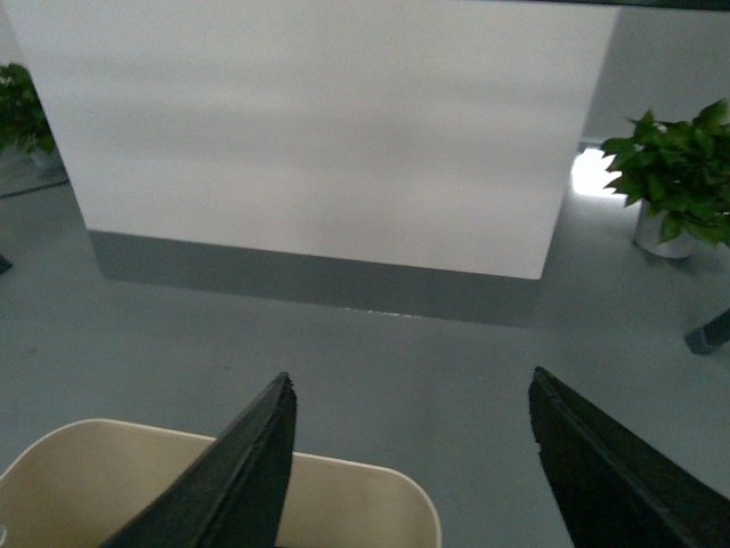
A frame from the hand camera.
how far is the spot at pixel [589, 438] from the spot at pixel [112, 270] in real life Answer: About 100.6cm.
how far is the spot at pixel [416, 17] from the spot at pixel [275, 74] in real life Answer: About 20.7cm.
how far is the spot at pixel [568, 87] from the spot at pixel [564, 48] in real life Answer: About 5.1cm.
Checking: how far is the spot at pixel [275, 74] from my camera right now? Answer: About 63.6cm.
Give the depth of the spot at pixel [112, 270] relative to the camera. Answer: About 91.6cm.
